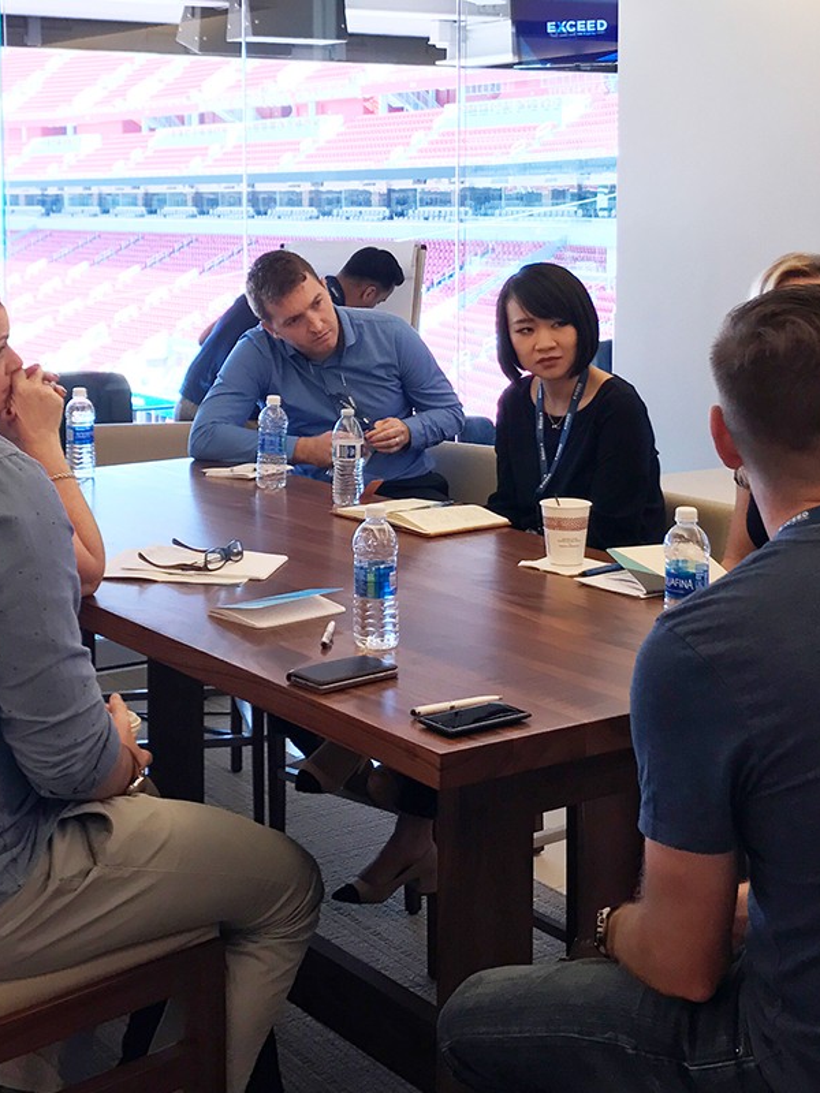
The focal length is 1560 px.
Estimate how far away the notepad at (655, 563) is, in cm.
289.6
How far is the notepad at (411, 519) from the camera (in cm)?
352.0
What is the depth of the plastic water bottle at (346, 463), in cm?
383.8
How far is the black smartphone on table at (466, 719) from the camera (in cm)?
203.1
